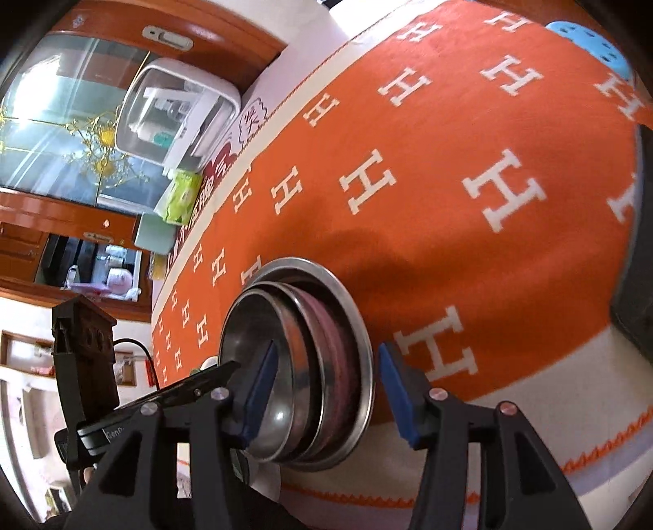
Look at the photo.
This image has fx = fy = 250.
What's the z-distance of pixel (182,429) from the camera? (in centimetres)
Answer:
6.3
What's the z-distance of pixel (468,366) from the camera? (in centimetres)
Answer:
12.4
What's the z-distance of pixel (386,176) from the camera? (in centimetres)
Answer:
18.3
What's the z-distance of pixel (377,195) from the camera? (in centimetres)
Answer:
18.6
